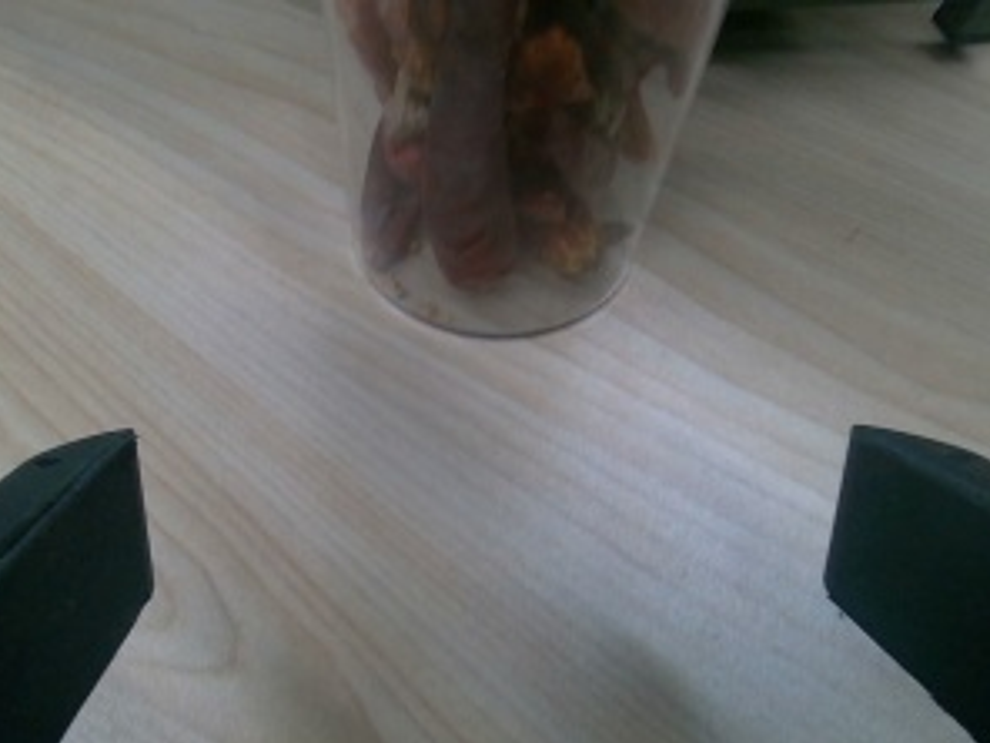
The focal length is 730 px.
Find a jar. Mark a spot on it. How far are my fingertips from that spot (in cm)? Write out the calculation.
Where the fingertips would meet: pixel (474, 443), depth ≈ 11.2 cm
Jar: pixel (513, 98), depth ≈ 10.8 cm
Forward = object depth - fingertip depth = 10.8 - 11.2 = -0.4 cm
Right of the fingertips ≈ 0.5 cm
Down from the fingertips ≈ -5.1 cm
Straight-line distance = √(forward² + right² + down²) = √((-0.4)² + 0.5² + (-5.1)²) = 5.1 cm
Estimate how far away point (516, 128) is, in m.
0.112
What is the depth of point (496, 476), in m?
0.136
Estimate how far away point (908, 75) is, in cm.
19.0
